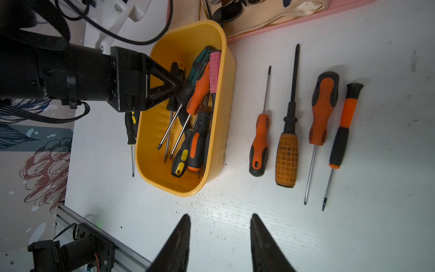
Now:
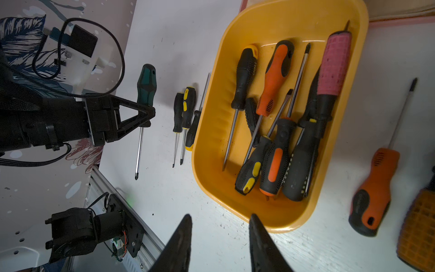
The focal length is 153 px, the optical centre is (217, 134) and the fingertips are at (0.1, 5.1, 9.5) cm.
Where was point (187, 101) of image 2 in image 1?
[135, 115]
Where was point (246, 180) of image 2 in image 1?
[177, 165]
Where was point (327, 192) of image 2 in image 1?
[238, 156]
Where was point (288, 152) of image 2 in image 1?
[205, 134]
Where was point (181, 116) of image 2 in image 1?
[133, 129]
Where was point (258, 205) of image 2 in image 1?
[188, 180]
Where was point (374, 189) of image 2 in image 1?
[256, 142]
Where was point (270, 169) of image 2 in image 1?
[191, 149]
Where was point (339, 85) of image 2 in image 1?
[218, 84]
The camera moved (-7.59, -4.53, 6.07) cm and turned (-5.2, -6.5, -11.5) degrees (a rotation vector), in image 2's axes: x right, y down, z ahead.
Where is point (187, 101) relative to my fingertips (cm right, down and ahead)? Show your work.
In image 1: (135, 115)
Lens distortion: small
Without the rotation = (135, 115) rotated by (5.2, 6.5, 11.5) degrees = (161, 88)
Shift in x = 161 − 187 = -26 px
Pixels from centre = 161 − 217 = -56 px
Depth = (focal length × move right − pixels from centre × move ahead) / shift = (153 × (-7.59) − (-56) × 6.07) / (-26) = (-1161.27 − (-339.92)) / (-26) = -821.35 / (-26) = 31.6 cm
Right of the camera ≈ -6.2 cm
Down from the camera ≈ -6.3 cm
From the fingertips = (right, down, depth) − fingertips = (-6.2, -6.3, 31.6) − (0.1, 5.1, 9.5) = (-6.3, -11.4, 22.1) cm
If I closed now, would that point be between the fingertips? no
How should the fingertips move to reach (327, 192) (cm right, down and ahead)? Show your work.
In image 1: (238, 156)
Lens distortion: small
Without the rotation = (238, 156) rotated by (5.2, 6.5, 11.5) degrees = (252, 148)
Shift in x = 252 − 327 = -75 px
Pixels from centre = 252 − 217 = 35 px
Depth = (focal length × move right − pixels from centre × move ahead) / shift = (153 × (-7.59) − 35 × 6.07) / (-75) = (-1161.27 − 212.45) / (-75) = -1373.72 / (-75) = 18.3 cm
Right of the camera ≈ 13.2 cm
Down from the camera ≈ 6.5 cm
From the fingertips = (right, down, depth) − fingertips = (13.2, 6.5, 18.3) − (0.1, 5.1, 9.5) = (13.1, 1.4, 8.8) cm
If I closed now, would that point be between the fingertips? no
